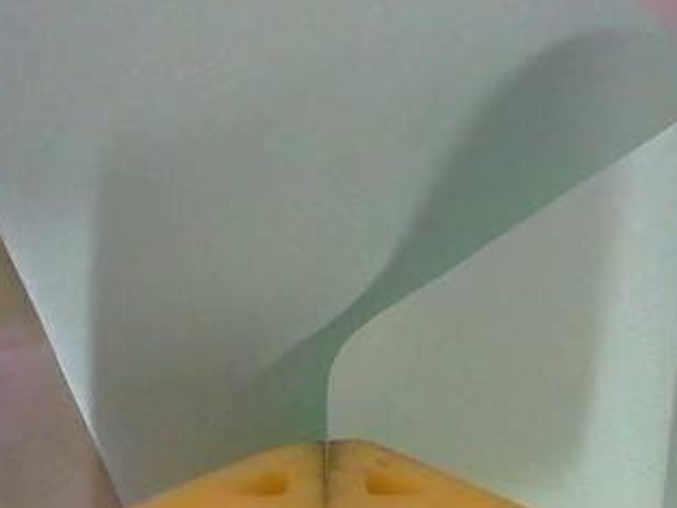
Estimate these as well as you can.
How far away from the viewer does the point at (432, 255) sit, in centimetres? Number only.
10.9
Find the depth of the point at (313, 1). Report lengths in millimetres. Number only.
105
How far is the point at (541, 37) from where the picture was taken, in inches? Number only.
4.8
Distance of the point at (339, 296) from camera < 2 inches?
No.
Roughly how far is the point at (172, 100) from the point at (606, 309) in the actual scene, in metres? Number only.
0.066
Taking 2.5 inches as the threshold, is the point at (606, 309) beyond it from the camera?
Yes.
